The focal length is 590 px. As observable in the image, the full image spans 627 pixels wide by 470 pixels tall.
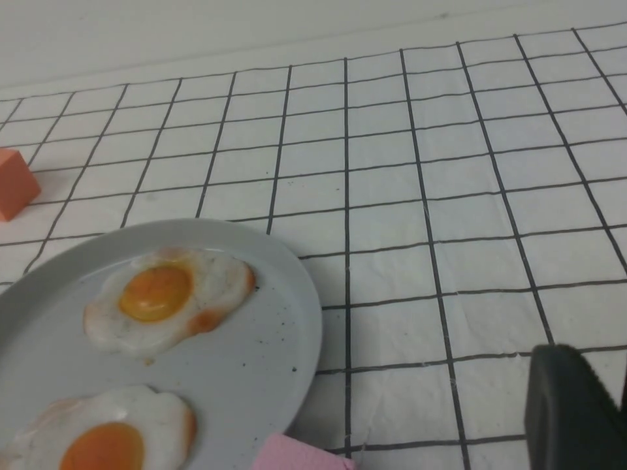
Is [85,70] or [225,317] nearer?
[225,317]

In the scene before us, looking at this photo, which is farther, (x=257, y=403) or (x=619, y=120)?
(x=619, y=120)

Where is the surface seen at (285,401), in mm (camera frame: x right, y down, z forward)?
(-13, 75, 268)

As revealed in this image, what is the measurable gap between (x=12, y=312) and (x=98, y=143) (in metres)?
0.189

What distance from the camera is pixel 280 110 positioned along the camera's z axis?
474 millimetres

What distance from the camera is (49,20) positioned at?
54.7 cm

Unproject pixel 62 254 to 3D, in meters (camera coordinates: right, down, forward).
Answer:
(-0.140, 0.011, 0.346)

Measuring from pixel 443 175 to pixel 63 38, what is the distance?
383mm

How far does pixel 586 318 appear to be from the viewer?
0.895 feet

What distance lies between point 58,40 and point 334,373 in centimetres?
44.0

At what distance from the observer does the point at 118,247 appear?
0.355m

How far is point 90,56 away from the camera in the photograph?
0.570 m

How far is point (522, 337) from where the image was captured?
0.271 meters

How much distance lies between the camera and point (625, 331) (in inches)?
10.36

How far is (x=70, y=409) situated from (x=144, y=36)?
0.388 m

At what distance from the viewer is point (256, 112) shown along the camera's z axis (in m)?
0.476

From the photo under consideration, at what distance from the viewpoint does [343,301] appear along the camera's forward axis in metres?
0.310

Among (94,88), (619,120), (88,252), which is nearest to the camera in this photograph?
(88,252)

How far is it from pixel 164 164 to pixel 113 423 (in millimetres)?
222

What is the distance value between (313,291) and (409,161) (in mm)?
138

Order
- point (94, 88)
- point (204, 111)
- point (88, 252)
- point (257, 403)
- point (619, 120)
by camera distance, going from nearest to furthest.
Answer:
point (257, 403), point (88, 252), point (619, 120), point (204, 111), point (94, 88)

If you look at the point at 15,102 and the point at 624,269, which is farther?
the point at 15,102

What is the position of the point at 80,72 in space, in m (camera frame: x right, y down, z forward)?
(-0.217, -0.152, 0.580)
